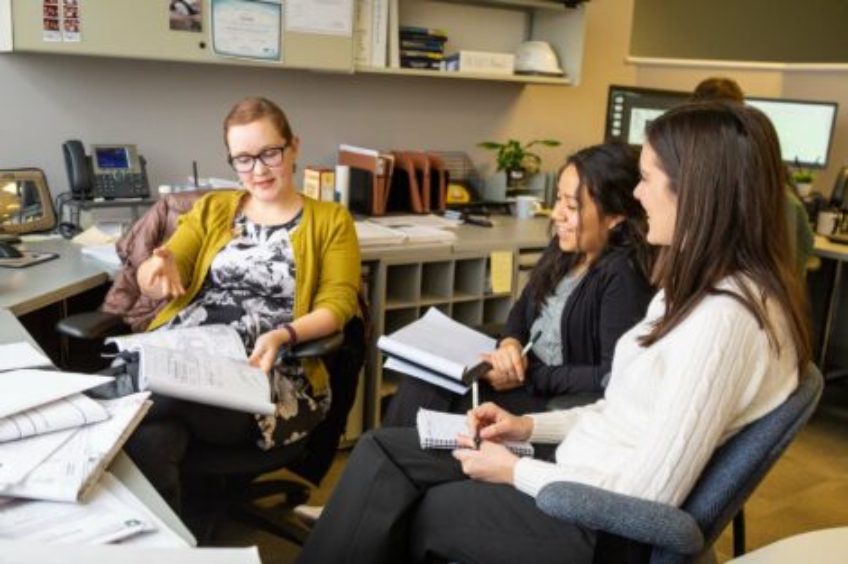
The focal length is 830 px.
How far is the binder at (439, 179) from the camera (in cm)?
333.4
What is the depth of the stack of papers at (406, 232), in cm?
281.2
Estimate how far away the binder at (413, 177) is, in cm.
325.6
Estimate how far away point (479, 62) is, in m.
3.29
